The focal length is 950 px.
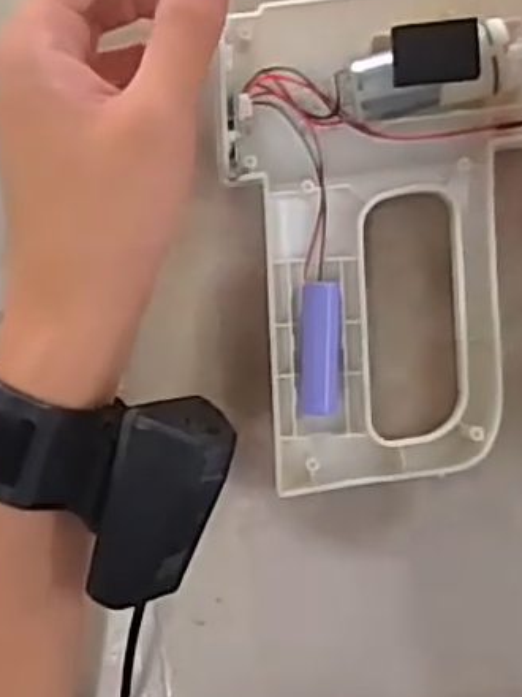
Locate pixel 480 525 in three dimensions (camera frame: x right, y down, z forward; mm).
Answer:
(87, 70, 378)

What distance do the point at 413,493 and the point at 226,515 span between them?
0.075 metres

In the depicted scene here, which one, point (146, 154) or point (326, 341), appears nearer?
point (146, 154)

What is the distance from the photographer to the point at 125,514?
29.5 cm

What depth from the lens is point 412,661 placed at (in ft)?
1.212

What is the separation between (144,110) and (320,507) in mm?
179

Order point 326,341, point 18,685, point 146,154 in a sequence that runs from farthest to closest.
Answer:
1. point 326,341
2. point 18,685
3. point 146,154

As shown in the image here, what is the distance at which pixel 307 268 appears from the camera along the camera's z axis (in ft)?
1.196

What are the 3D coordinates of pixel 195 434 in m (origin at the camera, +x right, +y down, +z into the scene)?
(-0.020, 0.026, 0.281)

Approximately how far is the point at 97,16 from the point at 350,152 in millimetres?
114

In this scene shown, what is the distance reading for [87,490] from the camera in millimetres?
300

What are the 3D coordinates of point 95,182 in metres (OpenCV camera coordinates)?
(-0.048, -0.048, 0.274)

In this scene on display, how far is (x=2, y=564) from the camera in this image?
0.990ft

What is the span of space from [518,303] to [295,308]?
3.66 inches

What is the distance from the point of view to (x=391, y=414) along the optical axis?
37.8 centimetres

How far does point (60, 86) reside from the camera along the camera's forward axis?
0.918ft

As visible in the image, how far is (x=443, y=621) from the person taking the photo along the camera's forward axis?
0.374 m

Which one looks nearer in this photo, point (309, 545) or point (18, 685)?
point (18, 685)

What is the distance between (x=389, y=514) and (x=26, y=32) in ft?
0.731

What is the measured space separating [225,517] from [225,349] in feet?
0.221

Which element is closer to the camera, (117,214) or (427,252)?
(117,214)

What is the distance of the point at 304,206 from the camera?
36.7 centimetres

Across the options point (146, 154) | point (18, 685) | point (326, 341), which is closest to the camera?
point (146, 154)
